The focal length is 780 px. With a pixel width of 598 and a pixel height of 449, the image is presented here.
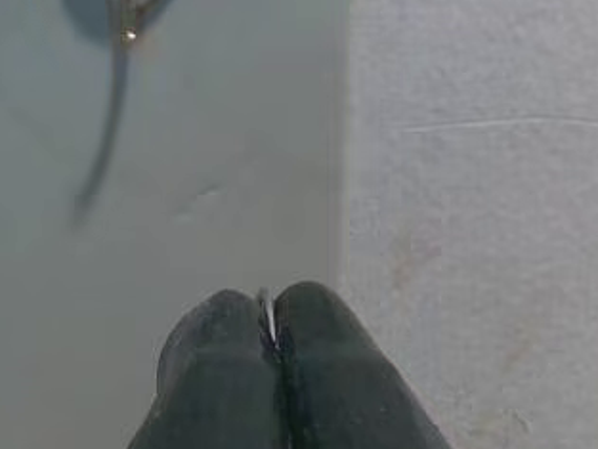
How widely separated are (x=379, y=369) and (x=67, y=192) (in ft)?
0.546

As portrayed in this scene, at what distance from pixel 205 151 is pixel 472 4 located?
0.080m

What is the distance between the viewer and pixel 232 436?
64 mm

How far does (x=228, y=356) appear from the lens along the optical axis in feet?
0.244

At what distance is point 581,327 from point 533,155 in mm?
49

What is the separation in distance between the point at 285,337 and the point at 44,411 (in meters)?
0.172

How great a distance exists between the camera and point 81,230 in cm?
22.3

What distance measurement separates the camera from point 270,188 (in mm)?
219

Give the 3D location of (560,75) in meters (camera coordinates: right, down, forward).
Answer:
(0.067, -0.038, 0.214)

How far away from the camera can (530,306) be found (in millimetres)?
221

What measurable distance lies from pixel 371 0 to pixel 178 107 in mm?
59

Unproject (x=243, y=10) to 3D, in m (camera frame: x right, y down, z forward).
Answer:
(-0.016, -0.058, 0.214)

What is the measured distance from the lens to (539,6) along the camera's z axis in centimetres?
21.3

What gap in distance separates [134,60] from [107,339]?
0.268ft

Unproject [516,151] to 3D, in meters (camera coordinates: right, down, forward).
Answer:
(0.057, -0.019, 0.217)

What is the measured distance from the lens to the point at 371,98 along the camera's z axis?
8.51 inches

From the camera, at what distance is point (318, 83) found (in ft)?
0.708

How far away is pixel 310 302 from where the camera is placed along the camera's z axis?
0.089 m
